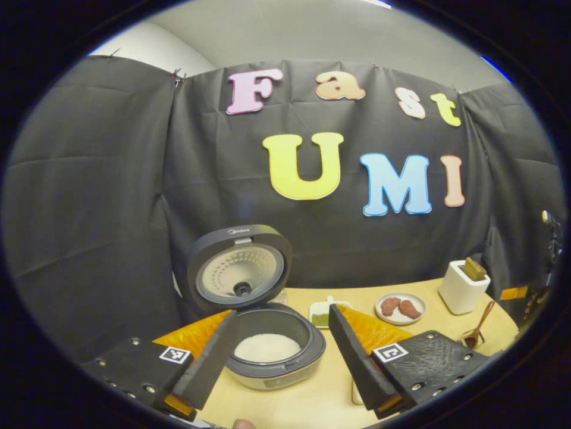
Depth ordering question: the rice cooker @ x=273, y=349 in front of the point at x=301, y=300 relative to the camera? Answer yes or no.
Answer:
yes
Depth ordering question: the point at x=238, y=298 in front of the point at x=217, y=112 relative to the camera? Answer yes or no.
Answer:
yes
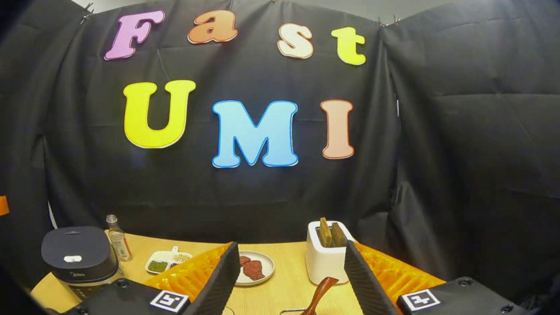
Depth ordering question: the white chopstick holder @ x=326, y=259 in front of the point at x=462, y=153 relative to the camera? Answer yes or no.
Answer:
yes
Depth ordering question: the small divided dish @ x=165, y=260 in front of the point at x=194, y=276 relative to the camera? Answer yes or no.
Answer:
no
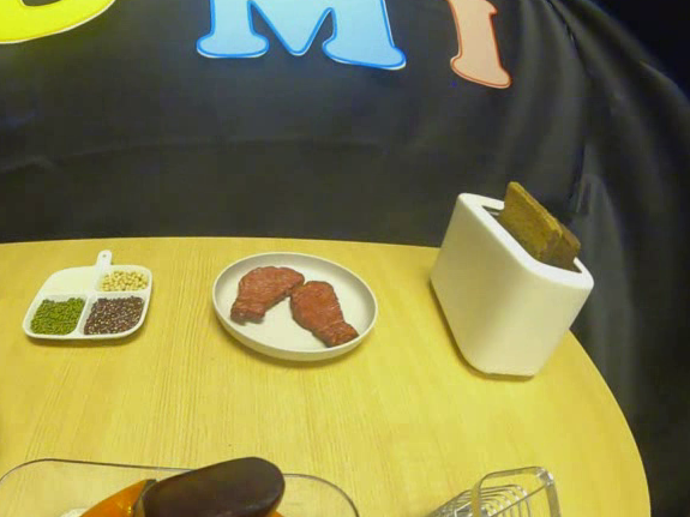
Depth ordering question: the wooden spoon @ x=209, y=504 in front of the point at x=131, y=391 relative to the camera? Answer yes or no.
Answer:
yes
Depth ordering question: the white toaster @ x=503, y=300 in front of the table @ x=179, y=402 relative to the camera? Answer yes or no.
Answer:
no
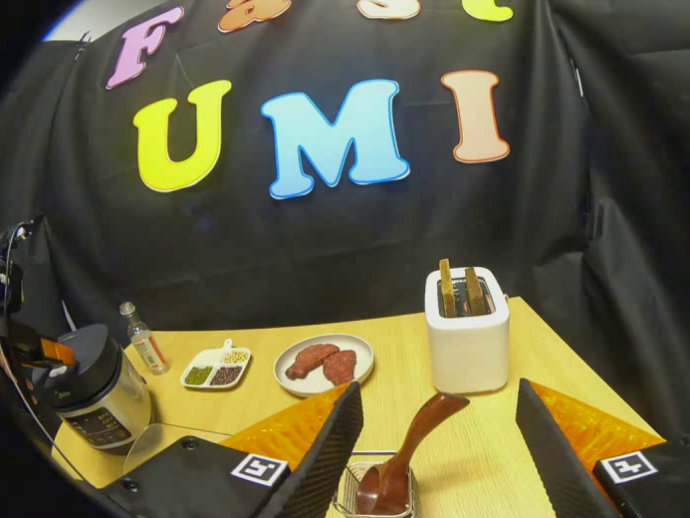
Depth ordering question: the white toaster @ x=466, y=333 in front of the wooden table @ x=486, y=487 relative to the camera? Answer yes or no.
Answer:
no
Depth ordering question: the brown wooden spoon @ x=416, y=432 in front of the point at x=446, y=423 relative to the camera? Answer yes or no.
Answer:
yes
